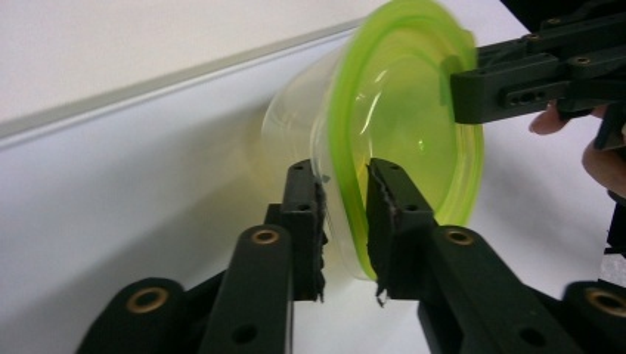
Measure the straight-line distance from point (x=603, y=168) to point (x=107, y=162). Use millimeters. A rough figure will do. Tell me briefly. Point (x=603, y=168) and point (x=107, y=162) sit about 260 millimetres from each other.
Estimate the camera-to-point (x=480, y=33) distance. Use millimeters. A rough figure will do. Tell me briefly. The camera sees point (x=480, y=33) at a depth of 354 millimetres.
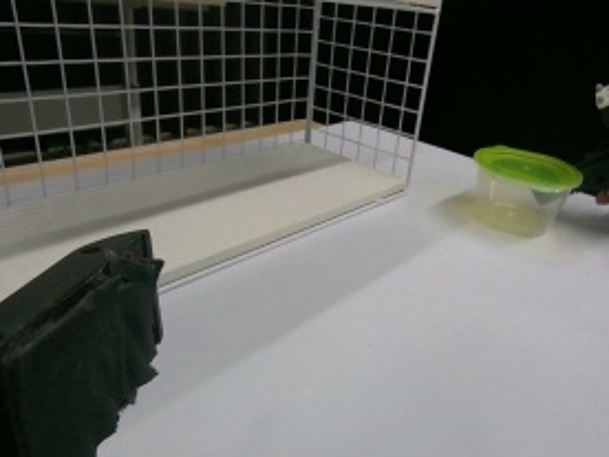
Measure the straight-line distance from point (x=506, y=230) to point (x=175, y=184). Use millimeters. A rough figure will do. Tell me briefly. Point (x=506, y=230) and point (x=175, y=184) sit about 320 millimetres from each other.
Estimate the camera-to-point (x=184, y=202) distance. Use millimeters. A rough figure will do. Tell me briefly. The camera sees point (x=184, y=202) at a depth of 424 millimetres.
